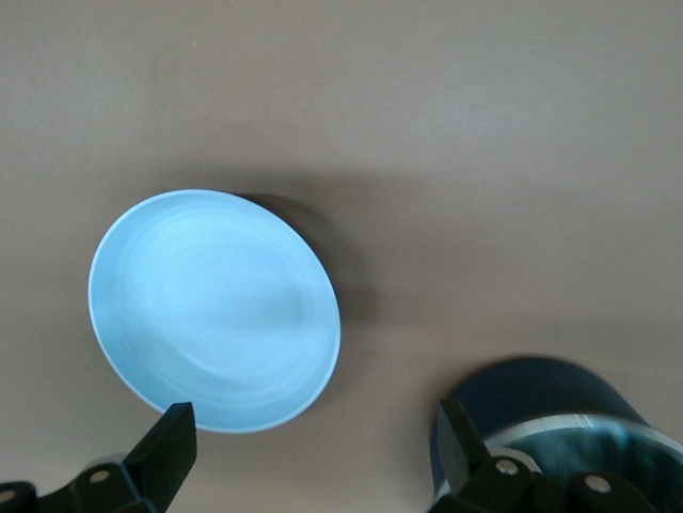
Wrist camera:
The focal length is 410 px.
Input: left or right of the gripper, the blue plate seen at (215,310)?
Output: left
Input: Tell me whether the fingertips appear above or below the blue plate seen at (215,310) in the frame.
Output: below
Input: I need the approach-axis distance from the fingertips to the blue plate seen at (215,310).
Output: 6.7 inches
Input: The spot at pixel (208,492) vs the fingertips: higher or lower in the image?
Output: lower
